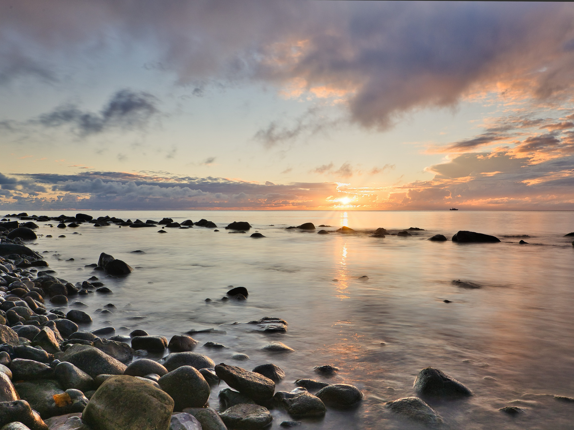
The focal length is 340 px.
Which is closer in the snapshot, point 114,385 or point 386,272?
point 114,385

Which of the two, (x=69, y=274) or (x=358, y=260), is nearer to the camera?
(x=69, y=274)

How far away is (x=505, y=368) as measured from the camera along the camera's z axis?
16.1 ft

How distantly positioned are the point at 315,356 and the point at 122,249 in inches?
762

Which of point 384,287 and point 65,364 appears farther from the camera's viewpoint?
point 384,287

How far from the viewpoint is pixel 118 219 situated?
61218mm

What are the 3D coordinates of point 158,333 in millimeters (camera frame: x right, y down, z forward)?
(-2429, 2266, 6575)

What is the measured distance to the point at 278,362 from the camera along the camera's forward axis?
5082 mm

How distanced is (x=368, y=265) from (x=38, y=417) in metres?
14.8

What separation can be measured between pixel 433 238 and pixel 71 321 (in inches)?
1133

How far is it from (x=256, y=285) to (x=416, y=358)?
6.75 meters

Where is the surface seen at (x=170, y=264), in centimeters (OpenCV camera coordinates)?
(-540, 232, 1609)

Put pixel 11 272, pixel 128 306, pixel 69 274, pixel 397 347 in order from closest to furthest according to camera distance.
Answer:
pixel 397 347 < pixel 128 306 < pixel 11 272 < pixel 69 274

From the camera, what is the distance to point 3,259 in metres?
12.9

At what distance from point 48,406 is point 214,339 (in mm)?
3056

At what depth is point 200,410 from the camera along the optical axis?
3235 mm

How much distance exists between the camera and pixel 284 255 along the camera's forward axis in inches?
798

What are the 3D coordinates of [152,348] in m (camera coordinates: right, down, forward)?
(-2.12, 2.12, 5.49)

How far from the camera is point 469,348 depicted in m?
5.73

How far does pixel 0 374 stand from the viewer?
3.09 metres

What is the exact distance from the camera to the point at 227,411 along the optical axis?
3468mm

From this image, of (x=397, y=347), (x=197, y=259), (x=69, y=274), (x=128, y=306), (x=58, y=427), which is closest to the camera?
(x=58, y=427)

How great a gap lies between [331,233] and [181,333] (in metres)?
32.3
